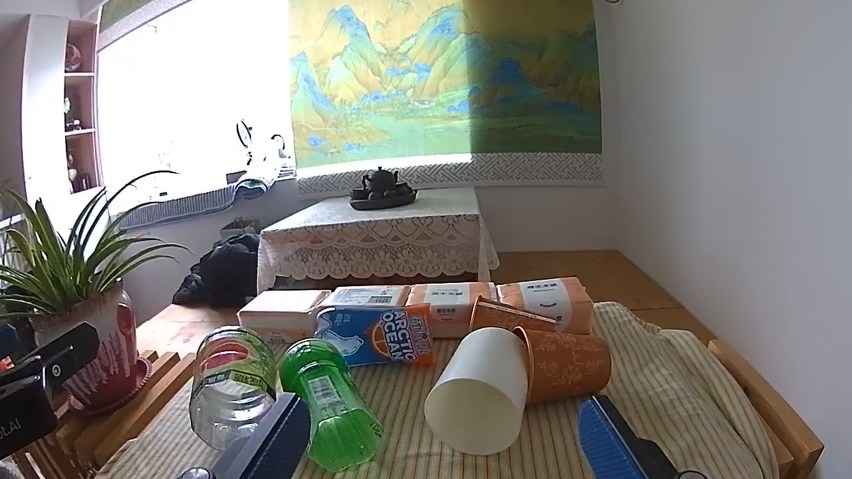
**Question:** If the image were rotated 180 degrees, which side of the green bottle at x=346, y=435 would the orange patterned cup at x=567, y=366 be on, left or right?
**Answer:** Left.

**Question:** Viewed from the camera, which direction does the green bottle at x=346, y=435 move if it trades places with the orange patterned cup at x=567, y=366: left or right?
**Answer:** Right.

